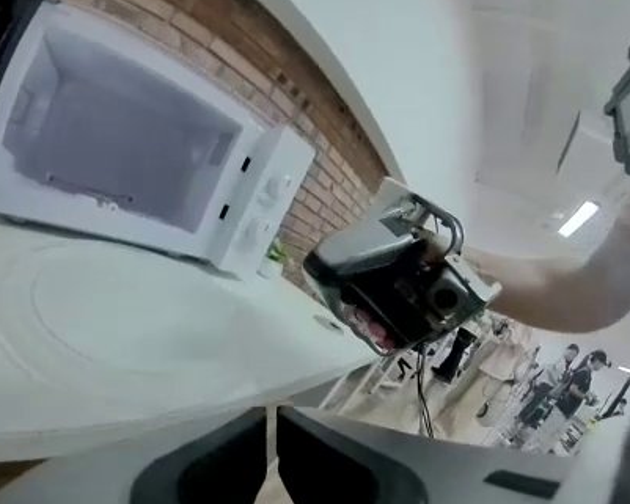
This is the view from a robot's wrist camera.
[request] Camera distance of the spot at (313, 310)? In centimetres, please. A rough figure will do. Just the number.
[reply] 49
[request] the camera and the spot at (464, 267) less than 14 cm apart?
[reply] no
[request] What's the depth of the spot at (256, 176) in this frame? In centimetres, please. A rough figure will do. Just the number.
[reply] 35
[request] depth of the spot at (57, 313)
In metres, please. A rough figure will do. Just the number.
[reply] 0.11
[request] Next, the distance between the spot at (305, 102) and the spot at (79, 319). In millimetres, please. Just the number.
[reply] 925
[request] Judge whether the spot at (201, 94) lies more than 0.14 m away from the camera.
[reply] yes
